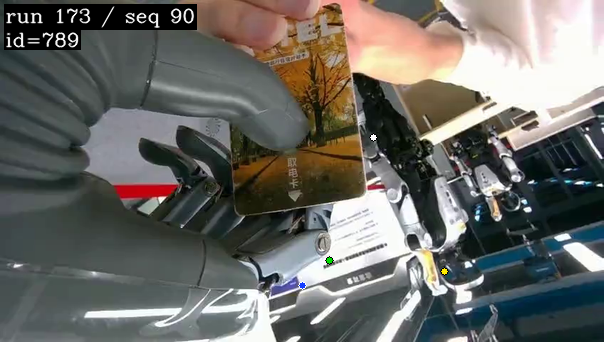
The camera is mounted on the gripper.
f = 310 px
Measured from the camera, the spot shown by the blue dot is 8.75 m away.
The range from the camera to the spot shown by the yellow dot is 1.76 m.
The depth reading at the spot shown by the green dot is 8.28 m.
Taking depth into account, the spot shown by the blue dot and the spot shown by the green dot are 1.20 m apart.
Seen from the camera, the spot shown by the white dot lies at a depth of 1.90 m.
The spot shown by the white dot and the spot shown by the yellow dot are 0.88 m apart.
